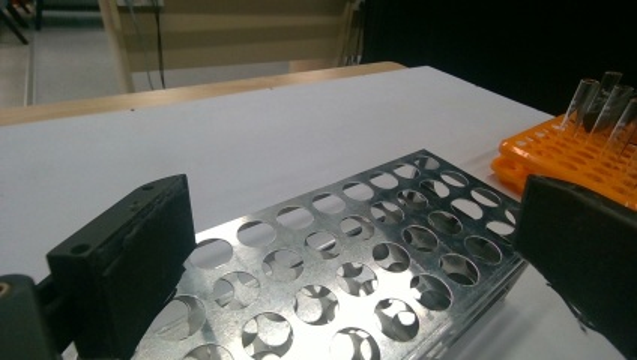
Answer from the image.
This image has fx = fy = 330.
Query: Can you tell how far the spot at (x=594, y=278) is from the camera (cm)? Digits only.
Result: 7.1
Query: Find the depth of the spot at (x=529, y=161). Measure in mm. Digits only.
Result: 321
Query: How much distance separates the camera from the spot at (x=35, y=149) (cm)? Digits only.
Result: 31.7
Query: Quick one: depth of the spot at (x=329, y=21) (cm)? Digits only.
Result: 182.8
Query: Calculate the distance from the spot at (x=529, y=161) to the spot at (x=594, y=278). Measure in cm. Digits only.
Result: 29.5
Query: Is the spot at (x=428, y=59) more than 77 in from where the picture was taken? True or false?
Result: False
